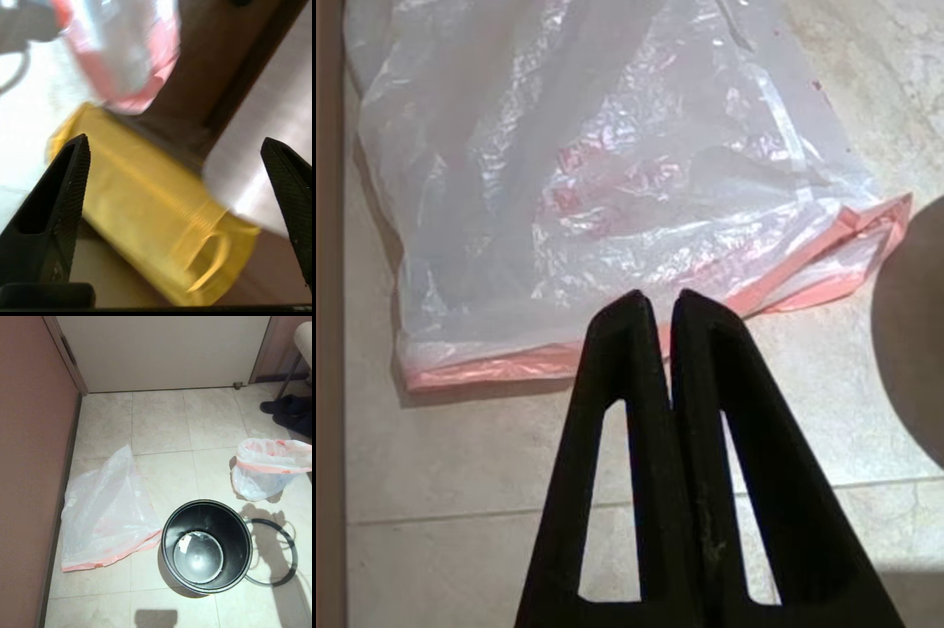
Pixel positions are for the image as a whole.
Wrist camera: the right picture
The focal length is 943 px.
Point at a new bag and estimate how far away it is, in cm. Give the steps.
Pixel: (592, 124)
Endpoints: (367, 175), (800, 42)
Apparent size = √((800 − 367)² + (175 − 42)²) = 453 px
True size ≈ 37.9 cm
Depth = focal length × true size / apparent size = 943 × 37.9 / 453 = 78.9 cm
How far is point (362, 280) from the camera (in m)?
0.724
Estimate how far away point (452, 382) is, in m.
0.667
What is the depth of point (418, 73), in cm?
75.0
